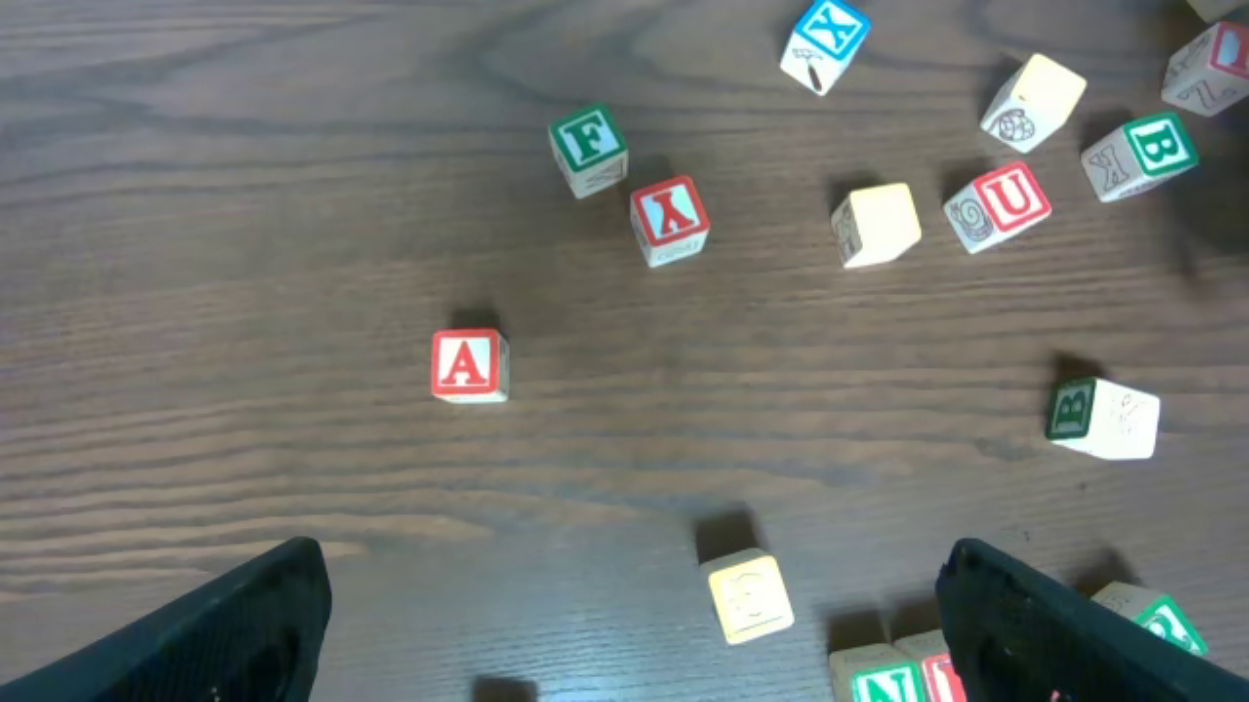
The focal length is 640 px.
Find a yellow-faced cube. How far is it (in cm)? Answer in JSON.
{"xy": [744, 574], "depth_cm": 27.2}
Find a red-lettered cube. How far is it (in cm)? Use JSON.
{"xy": [471, 369], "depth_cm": 28.7}
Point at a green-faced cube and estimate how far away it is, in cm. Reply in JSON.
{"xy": [588, 139], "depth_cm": 30.8}
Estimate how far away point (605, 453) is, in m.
0.311
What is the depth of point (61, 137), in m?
0.338
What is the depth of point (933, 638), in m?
0.288
